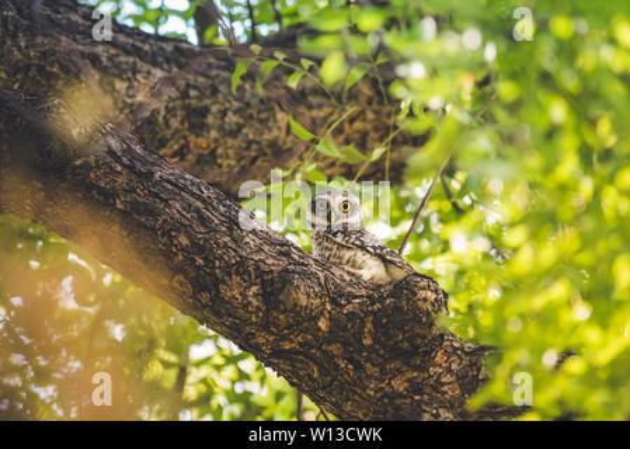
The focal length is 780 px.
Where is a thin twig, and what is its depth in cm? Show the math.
Position in the image: (423, 204)
Edges: (399, 253), (449, 153)
Span in the image = sqrt((449 - 399)**2 + (253 - 153)**2) = 112 px
Real span ~ 11.5 cm
Distance = focal length * real span / span in the image = 780 * 11.5 / 112 = 80.1 cm
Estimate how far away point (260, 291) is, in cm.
70.1
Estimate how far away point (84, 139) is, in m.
0.675
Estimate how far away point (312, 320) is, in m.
0.710
